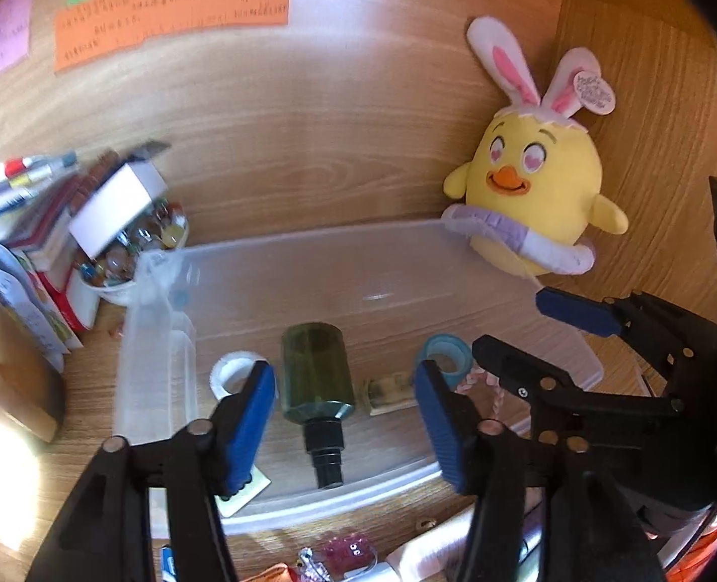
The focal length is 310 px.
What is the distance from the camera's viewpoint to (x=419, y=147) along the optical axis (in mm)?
308

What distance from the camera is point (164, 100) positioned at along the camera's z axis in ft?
0.598

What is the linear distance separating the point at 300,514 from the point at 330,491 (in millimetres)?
76

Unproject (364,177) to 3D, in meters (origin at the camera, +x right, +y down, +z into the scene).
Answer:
(0.006, -0.120, 0.313)

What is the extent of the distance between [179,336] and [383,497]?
0.172 m

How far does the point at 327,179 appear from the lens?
29.9 centimetres

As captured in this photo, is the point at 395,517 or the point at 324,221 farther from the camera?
the point at 324,221

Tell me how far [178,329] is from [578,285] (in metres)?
0.424

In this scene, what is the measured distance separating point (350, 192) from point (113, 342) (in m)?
0.276

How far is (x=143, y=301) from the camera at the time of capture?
0.143 metres

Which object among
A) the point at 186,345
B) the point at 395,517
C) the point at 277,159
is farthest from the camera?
the point at 277,159

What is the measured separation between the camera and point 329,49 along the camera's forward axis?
0.671ft

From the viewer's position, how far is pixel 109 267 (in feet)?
0.569

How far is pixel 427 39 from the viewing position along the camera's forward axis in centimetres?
21.8

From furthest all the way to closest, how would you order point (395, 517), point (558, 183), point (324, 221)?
point (324, 221) → point (558, 183) → point (395, 517)

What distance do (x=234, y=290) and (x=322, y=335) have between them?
7.6 cm

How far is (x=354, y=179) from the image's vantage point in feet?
1.018

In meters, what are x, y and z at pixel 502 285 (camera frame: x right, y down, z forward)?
(0.121, -0.004, 0.240)

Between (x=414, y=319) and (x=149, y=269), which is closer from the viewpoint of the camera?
(x=149, y=269)

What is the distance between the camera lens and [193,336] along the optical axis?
0.211 meters

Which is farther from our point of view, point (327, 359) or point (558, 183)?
point (558, 183)

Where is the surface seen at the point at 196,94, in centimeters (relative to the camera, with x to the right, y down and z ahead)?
(-13.2, -16.4, 19.2)

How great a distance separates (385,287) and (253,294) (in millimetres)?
108
